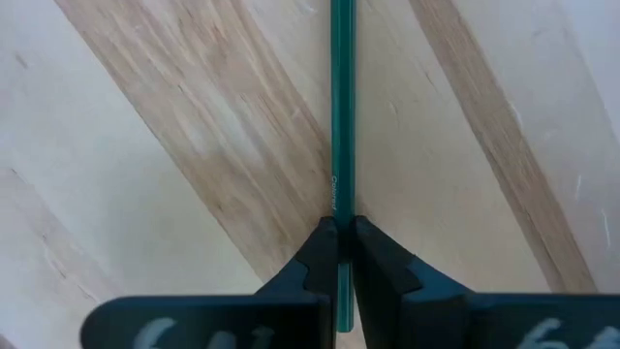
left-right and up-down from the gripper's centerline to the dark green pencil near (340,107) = left 0.3 centimeters, up 4.4 centimeters
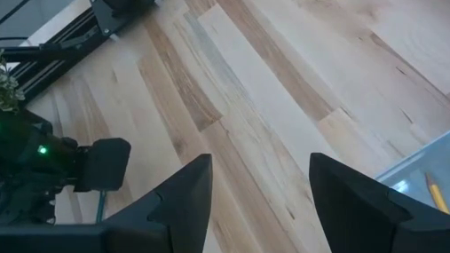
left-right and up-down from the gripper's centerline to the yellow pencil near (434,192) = right 18.8 centimeters, down 11.7 centimeters
